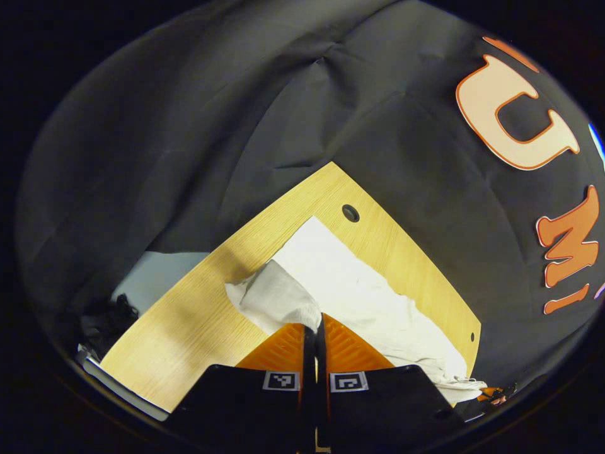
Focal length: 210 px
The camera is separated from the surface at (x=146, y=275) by 0.718 metres.
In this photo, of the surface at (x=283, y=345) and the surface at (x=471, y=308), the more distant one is the surface at (x=471, y=308).
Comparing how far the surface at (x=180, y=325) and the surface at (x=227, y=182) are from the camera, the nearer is the surface at (x=180, y=325).
